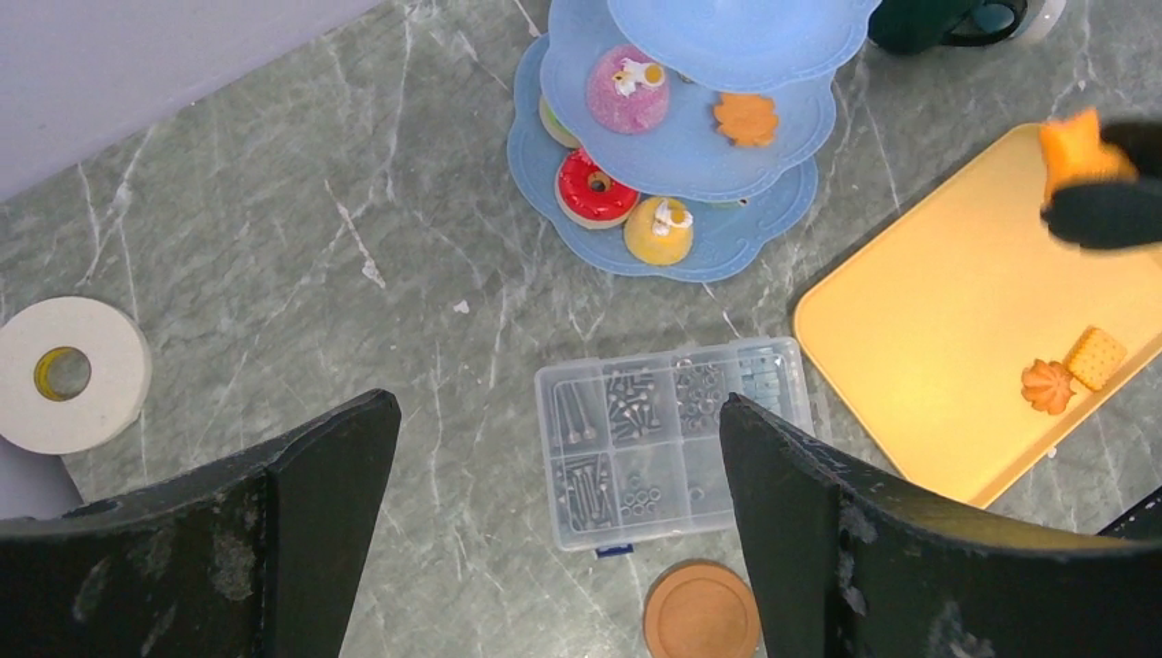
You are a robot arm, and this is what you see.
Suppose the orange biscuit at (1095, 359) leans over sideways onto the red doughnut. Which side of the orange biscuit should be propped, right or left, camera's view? left
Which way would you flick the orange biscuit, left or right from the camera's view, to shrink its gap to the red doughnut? left
